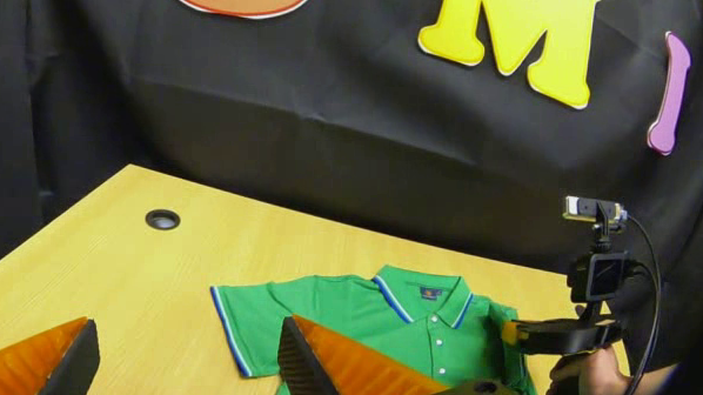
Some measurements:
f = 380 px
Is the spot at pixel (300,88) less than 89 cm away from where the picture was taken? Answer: yes
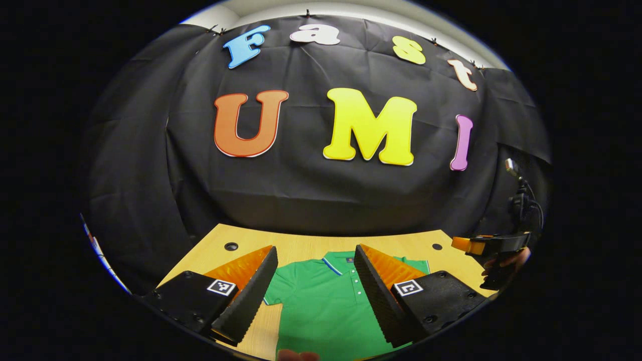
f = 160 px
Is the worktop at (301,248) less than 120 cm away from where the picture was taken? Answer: yes
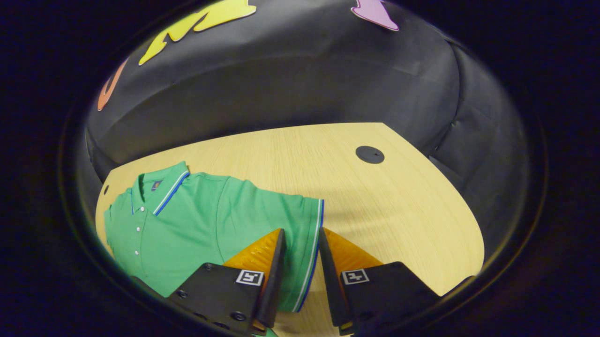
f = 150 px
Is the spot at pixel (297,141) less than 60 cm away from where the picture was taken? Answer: yes
